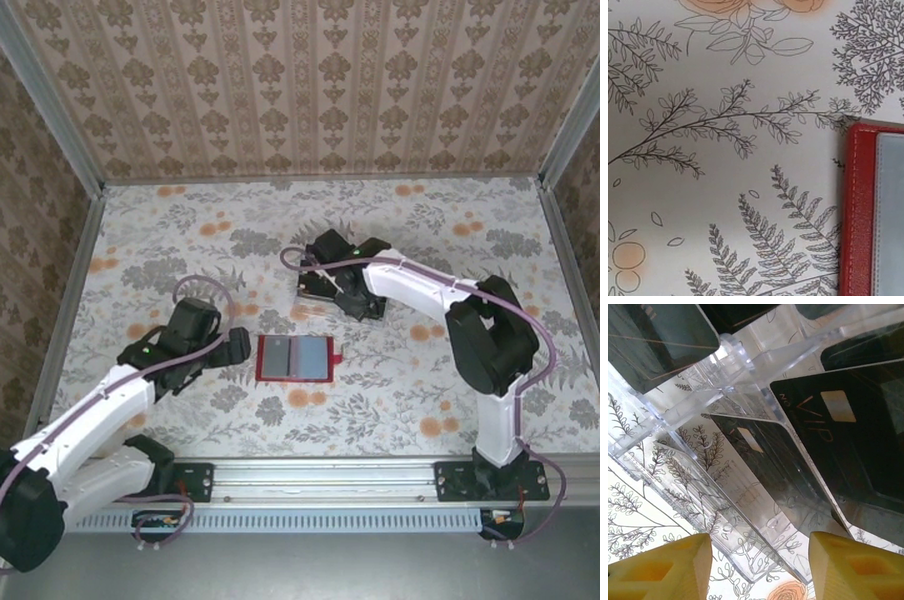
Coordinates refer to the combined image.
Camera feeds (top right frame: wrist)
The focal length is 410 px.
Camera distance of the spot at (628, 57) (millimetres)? 170 mm
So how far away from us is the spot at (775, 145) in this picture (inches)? 7.2 in
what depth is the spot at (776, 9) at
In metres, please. 0.191 m
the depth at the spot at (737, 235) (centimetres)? 17.5 cm
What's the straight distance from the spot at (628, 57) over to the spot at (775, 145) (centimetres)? 7.5 cm
